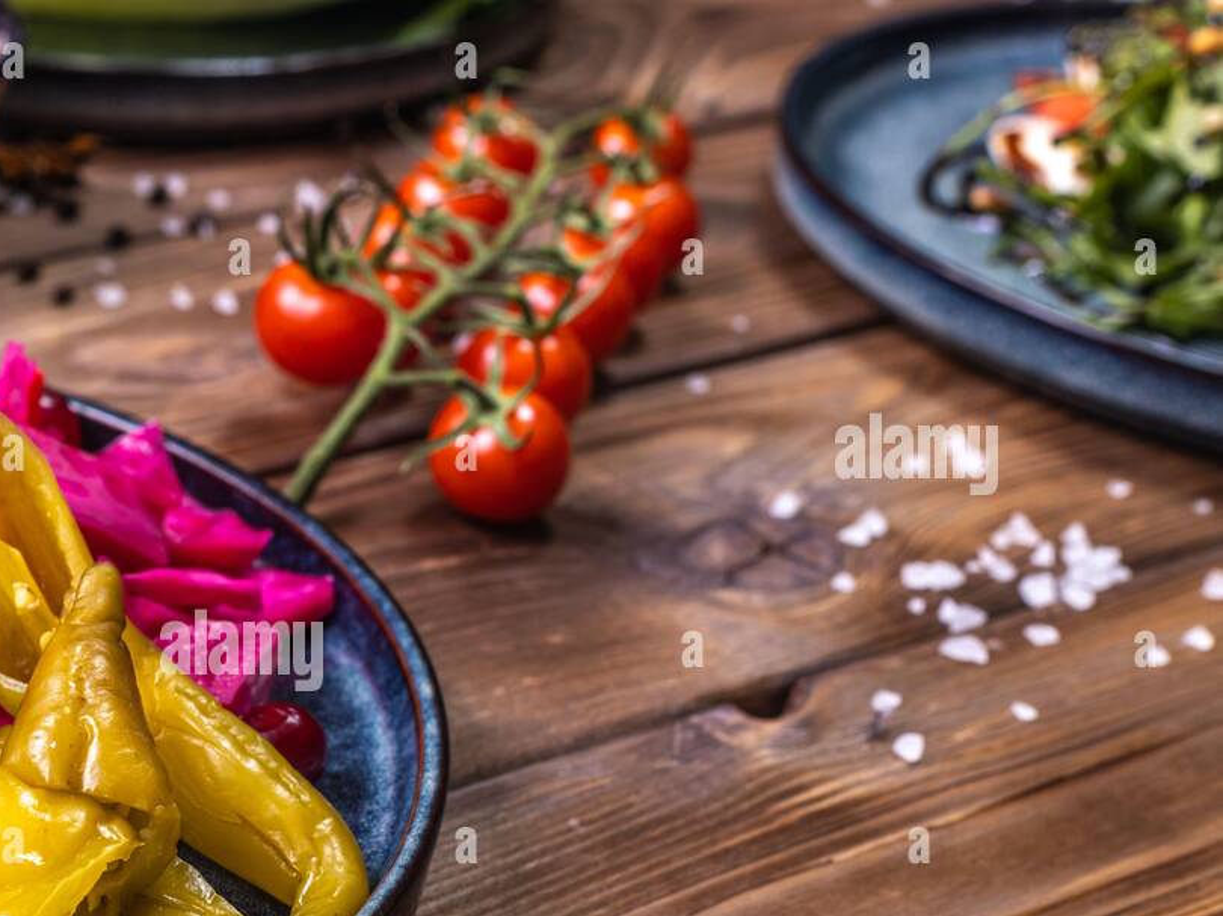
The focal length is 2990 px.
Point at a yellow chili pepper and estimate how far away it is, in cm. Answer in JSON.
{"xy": [26, 883], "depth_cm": 37.5}
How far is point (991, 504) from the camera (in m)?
0.553
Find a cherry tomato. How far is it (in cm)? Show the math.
Pixel: (502, 465)
Edge pixels: (432, 462), (568, 461)
Size in the image = sqrt((568 - 432)**2 + (462 - 461)**2) = 136 px
True size ~ 2.4 cm
Depth = focal length * true size / size in the image = 2990 * 2.4 / 136 = 52.8 cm
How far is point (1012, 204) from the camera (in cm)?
64.3
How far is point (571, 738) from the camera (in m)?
0.478
